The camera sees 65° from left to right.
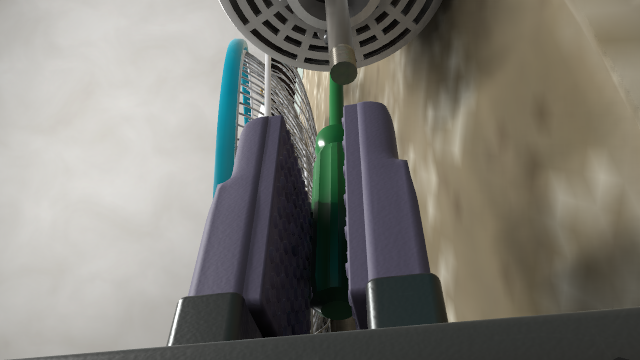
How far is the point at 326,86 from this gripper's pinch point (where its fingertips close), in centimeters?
47.1

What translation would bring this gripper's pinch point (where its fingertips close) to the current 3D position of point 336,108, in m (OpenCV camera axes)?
(0.004, -0.021, 0.043)

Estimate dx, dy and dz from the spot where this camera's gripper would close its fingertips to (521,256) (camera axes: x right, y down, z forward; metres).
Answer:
(0.056, 0.025, 0.013)

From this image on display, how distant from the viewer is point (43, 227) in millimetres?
2681

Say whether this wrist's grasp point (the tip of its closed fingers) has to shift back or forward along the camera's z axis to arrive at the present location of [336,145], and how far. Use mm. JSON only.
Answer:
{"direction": "forward", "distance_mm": 21}

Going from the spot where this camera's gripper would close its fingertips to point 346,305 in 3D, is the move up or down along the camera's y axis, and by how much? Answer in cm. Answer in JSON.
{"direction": "down", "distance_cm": 3.2}

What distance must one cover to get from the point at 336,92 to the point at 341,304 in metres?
0.089

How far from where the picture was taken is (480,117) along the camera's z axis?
0.177 metres

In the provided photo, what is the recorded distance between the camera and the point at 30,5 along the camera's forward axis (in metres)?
3.036

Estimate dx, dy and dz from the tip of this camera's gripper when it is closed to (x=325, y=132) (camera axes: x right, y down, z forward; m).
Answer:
(0.000, -0.012, 0.027)

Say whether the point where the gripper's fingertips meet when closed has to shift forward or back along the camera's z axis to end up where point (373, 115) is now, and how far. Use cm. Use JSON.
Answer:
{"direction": "back", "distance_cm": 2.0}

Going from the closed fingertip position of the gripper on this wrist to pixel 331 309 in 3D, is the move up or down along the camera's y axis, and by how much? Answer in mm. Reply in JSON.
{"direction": "down", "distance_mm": 34}

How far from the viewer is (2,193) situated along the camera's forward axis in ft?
8.862

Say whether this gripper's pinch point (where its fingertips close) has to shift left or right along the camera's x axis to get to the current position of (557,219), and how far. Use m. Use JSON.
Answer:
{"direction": "right", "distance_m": 0.059}

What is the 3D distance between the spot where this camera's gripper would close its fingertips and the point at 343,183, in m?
0.011

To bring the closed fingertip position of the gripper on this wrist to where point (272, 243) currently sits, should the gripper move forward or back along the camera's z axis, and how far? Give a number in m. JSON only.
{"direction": "back", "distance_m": 0.037}

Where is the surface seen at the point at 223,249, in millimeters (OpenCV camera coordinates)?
(-17, 12, 90)

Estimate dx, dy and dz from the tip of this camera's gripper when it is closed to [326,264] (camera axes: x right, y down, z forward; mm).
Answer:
(0, 24, -11)
